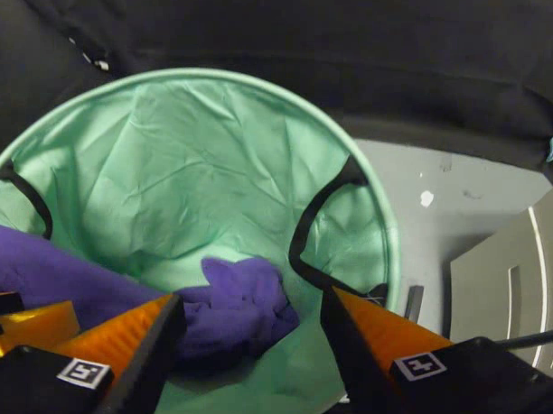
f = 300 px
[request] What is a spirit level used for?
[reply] A spirit level is used to check whether a surface is perfectly horizontal or vertical.
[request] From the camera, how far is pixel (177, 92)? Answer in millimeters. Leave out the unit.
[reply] 281
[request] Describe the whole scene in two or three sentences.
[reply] A gripper with orange and black fingers is held over an open, round green fabric container with black handles. A piece of purple cloth hangs over the container's left side and bunches up inside it. Around the container are a grey surface, a dark covering at the top and a pale boxy object on the right.
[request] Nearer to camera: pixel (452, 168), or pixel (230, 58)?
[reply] pixel (230, 58)
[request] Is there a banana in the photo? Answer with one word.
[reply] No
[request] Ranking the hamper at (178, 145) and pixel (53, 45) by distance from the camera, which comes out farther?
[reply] pixel (53, 45)
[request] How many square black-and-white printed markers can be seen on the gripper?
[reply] Two square black-and-white markers can be seen on the gripper.
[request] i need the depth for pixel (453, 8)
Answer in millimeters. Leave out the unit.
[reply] 418
